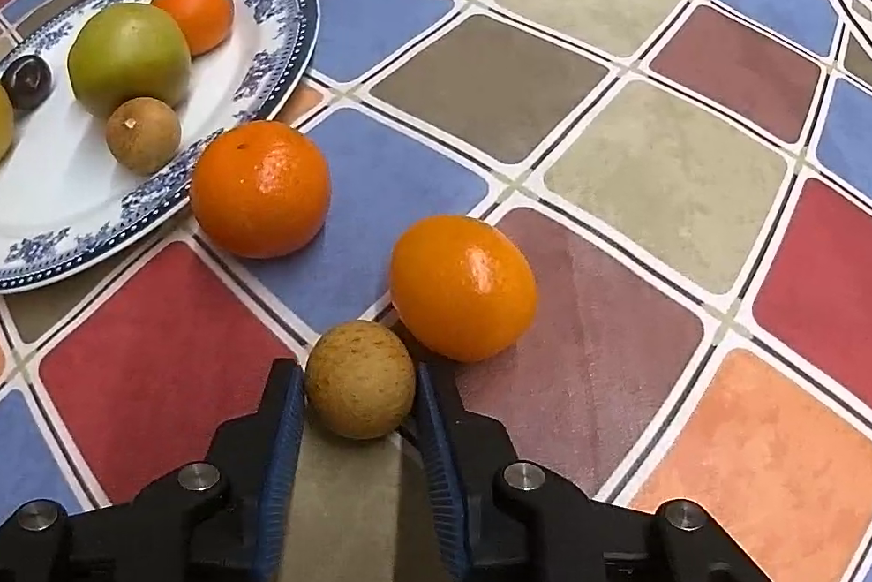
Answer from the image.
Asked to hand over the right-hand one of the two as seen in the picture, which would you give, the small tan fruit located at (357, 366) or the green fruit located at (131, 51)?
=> the small tan fruit
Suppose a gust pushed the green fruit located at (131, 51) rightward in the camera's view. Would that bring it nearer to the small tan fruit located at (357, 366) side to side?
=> yes
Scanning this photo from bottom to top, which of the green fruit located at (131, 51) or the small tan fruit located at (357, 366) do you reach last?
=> the green fruit
